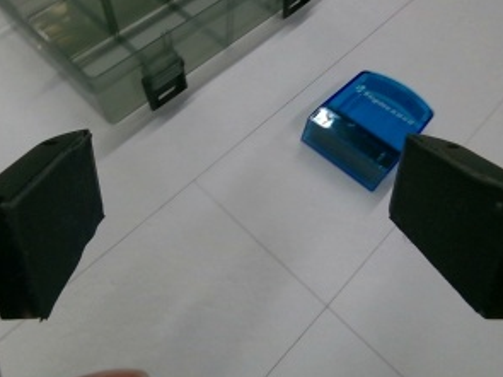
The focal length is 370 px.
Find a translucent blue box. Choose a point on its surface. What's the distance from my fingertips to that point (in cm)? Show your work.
Where the fingertips would meet: at (238, 171), depth ≈ 10.8 cm
Translucent blue box: at (358, 127), depth ≈ 19.7 cm
Ahead = object depth − fingertip depth = 19.7 − 10.8 = 8.9 cm
Right of the fingertips ≈ 6.8 cm
Down from the fingertips ≈ -2.8 cm
Total distance = √(ahead² + right² + down²) = √(8.9² + 6.8² + (-2.8)²) = 11.5 cm
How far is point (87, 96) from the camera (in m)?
0.21
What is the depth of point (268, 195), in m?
0.20
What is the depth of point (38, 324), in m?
0.17
